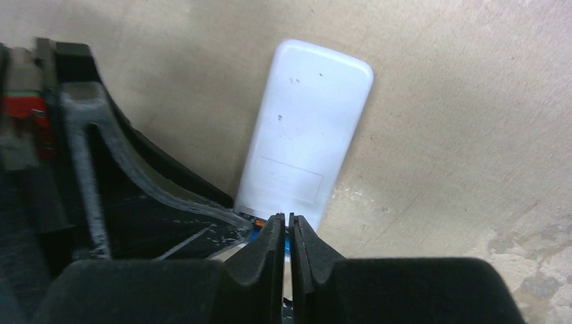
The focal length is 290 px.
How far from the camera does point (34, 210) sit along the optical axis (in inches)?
3.46

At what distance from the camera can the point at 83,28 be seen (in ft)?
0.562

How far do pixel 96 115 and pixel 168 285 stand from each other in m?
0.066

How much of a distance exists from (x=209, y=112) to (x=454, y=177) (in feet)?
0.516

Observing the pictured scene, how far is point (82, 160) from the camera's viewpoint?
0.082m

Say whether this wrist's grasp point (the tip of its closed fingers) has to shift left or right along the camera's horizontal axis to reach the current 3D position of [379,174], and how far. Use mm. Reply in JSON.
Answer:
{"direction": "right", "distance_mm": 57}

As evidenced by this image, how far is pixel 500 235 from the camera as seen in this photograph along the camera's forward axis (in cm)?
19.0

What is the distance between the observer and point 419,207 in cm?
18.9

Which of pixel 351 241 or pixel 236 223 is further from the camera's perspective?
pixel 351 241

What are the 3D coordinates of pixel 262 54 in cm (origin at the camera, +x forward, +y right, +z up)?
(16.8, -1.6, 6.4)

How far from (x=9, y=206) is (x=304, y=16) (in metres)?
0.149

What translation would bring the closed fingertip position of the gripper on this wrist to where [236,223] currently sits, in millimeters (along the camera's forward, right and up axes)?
(12, -28, -5)

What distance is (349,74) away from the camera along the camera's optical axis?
15.1cm

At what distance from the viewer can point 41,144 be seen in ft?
0.271

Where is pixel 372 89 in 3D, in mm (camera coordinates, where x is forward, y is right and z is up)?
(169, 46, 44)

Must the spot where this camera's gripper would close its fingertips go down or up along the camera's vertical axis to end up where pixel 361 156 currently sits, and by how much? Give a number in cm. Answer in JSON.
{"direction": "up", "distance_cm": 3.2}

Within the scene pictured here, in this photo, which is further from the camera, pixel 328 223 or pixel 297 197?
pixel 328 223

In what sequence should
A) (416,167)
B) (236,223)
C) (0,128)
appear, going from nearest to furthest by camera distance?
(0,128), (236,223), (416,167)

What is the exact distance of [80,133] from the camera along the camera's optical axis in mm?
78

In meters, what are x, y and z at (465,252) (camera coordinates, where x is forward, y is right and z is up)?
(0.196, 0.117, -0.058)

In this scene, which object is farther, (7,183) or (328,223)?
(328,223)

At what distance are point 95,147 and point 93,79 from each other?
0.043 meters

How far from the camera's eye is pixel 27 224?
0.272ft

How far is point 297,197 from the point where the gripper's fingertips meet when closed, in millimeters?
29

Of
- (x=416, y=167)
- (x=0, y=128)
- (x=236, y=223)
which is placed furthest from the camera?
(x=416, y=167)

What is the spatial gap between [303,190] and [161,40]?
120 mm

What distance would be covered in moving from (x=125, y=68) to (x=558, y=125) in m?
0.257
